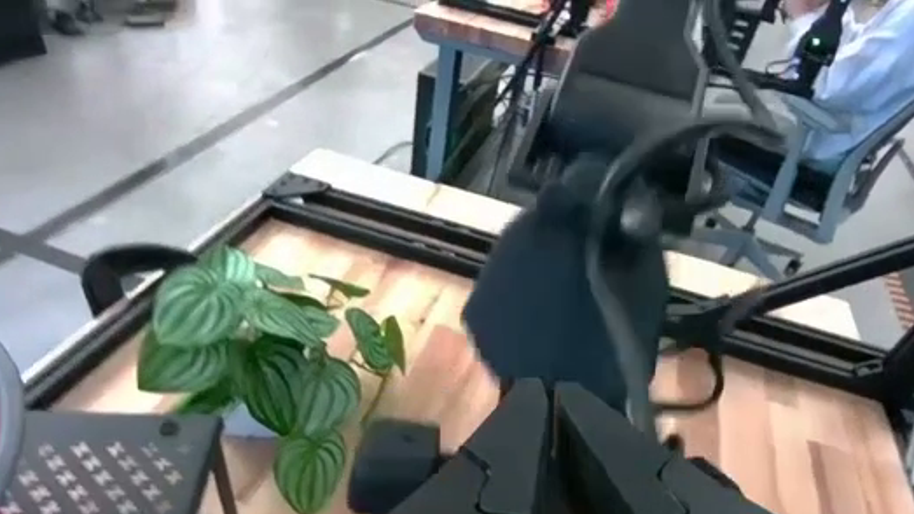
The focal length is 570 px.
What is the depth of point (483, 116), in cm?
215.1
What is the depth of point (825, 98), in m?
1.39
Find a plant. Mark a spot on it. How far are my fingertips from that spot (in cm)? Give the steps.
Where the fingertips would meet: pixel (550, 416), depth: about 11.0 cm
Plant: pixel (233, 347), depth: about 36.9 cm
Ahead = object depth - fingertip depth = 36.9 - 11.0 = 25.9 cm
Right of the fingertips: about -18.3 cm
Down from the fingertips: about 0.0 cm
Straight-line distance = sqrt(ahead^2 + right^2 + down^2) = sqrt(25.9^2 + (-18.3)^2 + 0.0^2) = 31.7 cm
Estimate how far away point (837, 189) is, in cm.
152.1
